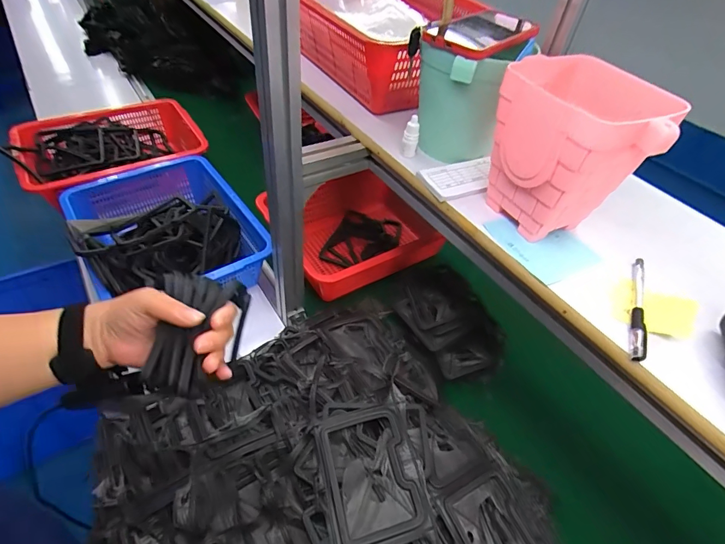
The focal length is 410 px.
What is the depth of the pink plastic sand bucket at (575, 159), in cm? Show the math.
Edges: (496, 111), (690, 111)
Actual size across the view ≈ 21.4 cm
Size in the image = 690 - 496 = 194 px
Distance from the camera = focal length * actual size / size in the image = 410 * 21.4 / 194 = 45.2 cm
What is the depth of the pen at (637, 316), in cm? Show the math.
Edges: (638, 257), (638, 362)
Actual size across the view ≈ 10.6 cm
Size in the image = 362 - 257 = 105 px
Distance from the camera = focal length * actual size / size in the image = 410 * 10.6 / 105 = 41.4 cm
